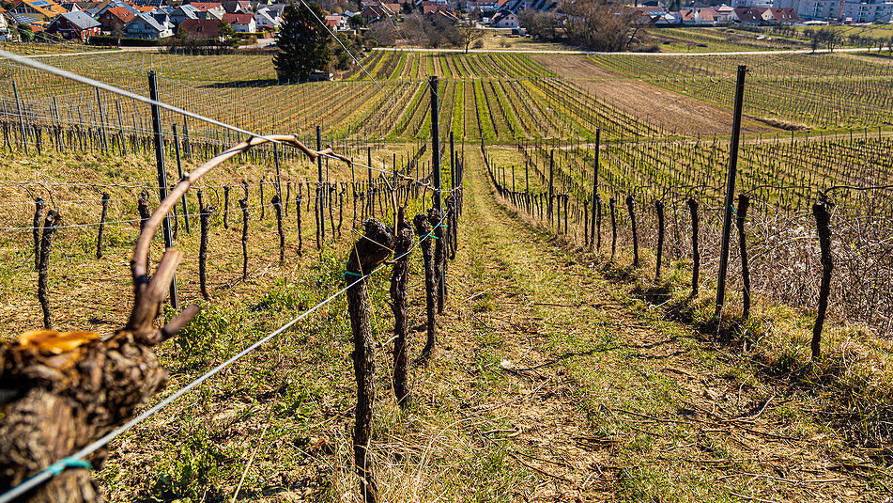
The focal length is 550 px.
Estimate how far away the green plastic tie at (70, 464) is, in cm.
129.1
